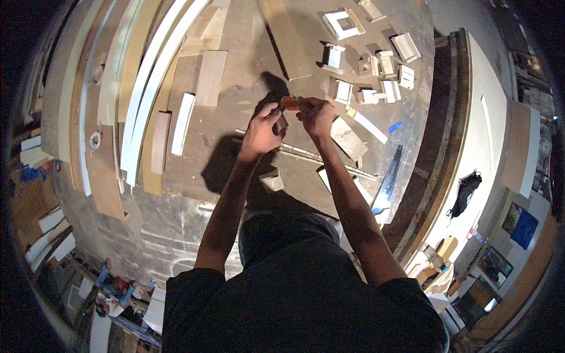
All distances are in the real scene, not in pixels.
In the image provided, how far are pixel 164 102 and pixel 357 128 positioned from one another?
62.8cm

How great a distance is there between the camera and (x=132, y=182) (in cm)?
47.6

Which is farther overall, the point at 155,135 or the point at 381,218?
the point at 381,218

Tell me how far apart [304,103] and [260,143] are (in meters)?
0.144

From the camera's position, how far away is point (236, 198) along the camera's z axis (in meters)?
0.411

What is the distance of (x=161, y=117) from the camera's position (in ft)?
1.460

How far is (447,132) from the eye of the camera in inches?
31.39

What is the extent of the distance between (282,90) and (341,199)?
351 millimetres

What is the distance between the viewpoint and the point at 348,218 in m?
0.375

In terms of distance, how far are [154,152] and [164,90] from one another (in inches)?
7.90

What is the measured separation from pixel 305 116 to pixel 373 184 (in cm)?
39.7

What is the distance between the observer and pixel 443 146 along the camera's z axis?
831 mm

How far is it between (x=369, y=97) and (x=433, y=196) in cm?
85.6

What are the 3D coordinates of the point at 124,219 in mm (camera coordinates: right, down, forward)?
(-1397, 377, 1063)

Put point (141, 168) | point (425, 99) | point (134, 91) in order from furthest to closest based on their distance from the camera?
point (425, 99), point (141, 168), point (134, 91)

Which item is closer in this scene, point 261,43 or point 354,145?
point 261,43

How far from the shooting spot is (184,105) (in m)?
0.454

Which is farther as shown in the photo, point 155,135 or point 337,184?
point 155,135

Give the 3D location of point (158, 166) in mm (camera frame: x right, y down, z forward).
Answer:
(-419, -30, 493)

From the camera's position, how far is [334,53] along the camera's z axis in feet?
1.479

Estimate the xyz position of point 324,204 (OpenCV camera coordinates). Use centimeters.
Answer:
(13.3, 10.3, 63.1)

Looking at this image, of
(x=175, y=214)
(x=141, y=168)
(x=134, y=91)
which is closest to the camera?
(x=134, y=91)

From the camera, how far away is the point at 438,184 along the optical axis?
85.5 cm
